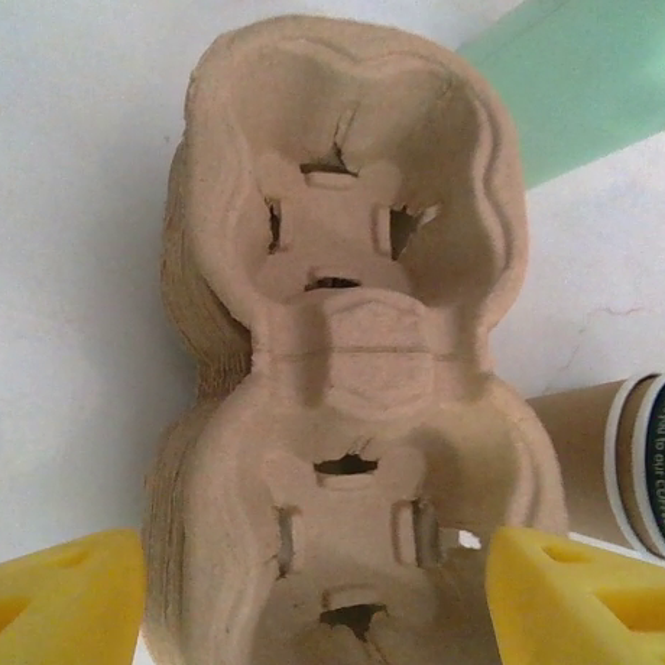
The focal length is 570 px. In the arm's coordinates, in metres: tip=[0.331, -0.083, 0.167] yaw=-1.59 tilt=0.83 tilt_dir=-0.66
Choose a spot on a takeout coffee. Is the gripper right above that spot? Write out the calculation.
Takeout coffee: at (587, 463)
Where the gripper would land: (200, 526)
Gap right in the image ≈ 0.196 m
Gap up in the image ≈ 0.010 m
Image right, in the arm's axes = (cos(yaw), sin(yaw)) = (cos(-1.59), sin(-1.59)) = (-0.019, -1.000)
Image up, in the arm's axes = (-sin(yaw), cos(yaw)) = (1.000, -0.019)
Move = gap right × image right + gap up × image up = 0.196 × (-0.019, -1.000) + 0.010 × (1.000, -0.019) = (0.006, -0.196) m
Target = tip + move = (0.331, -0.083) + (0.006, -0.196) = (0.337, -0.279) m
Distance to move = √(0.006² + (-0.196)²) = 0.196 m
Lined up (within 0.02 m)? 0.196 ≥ 0.02, so no
